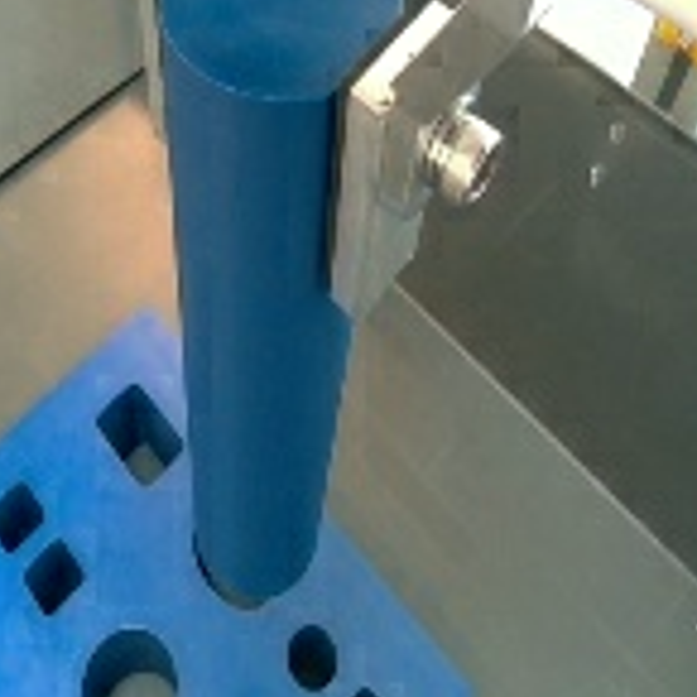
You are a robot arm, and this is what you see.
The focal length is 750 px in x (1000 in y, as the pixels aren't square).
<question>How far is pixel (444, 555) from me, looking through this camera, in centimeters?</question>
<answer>Around 42.7 centimeters.</answer>
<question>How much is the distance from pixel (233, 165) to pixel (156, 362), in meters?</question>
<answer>My estimate is 0.296 meters.</answer>
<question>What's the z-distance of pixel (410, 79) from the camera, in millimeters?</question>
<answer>Close to 110 millimeters.</answer>
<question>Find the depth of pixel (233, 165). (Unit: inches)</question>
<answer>It's roughly 4.7 inches from the lens.</answer>
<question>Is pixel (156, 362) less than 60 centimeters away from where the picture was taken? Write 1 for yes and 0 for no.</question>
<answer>1</answer>
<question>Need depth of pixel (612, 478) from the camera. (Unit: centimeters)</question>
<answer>Pixel (612, 478) sits about 45.2 centimeters away.</answer>
